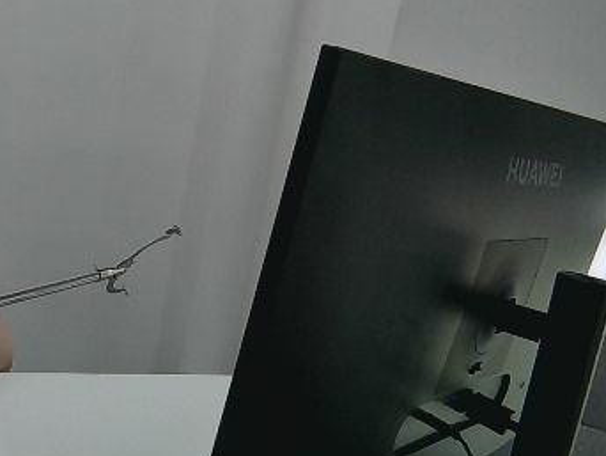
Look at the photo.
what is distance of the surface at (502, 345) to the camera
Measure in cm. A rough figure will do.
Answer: ~68 centimeters.
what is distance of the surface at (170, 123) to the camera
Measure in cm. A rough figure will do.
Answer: ~234 centimeters.
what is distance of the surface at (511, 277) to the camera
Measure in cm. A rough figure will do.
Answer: ~64 centimeters.
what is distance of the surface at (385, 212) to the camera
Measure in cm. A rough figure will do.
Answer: ~47 centimeters.
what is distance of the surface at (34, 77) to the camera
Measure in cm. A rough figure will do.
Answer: ~212 centimeters.
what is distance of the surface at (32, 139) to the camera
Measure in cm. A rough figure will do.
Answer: ~216 centimeters.
